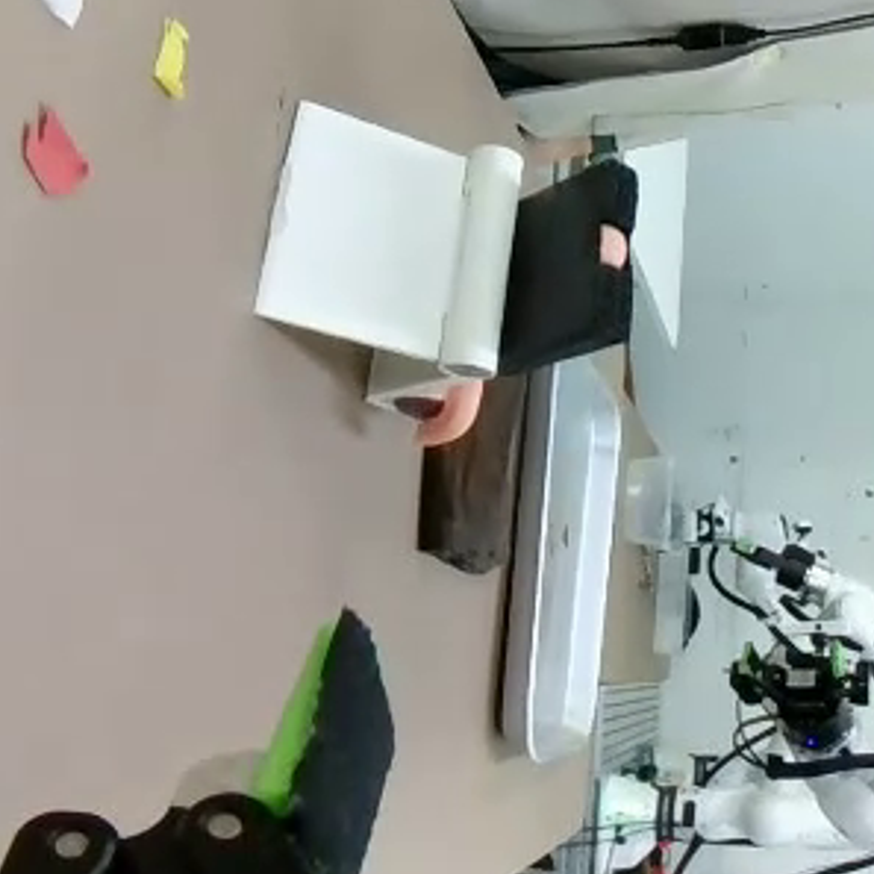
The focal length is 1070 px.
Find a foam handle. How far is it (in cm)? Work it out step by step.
Pixel: (492, 169)
Edge pixels: (465, 374), (498, 147)
Apparent size = sqrt((498 - 465)^2 + (374 - 147)^2) = 229 px
Real size: about 10.9 cm
Depth = focal length * real size / apparent size = 1070 * 10.9 / 229 = 50.9 cm
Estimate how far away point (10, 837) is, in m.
0.263
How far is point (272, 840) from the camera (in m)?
0.090
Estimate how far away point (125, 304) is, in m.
0.343
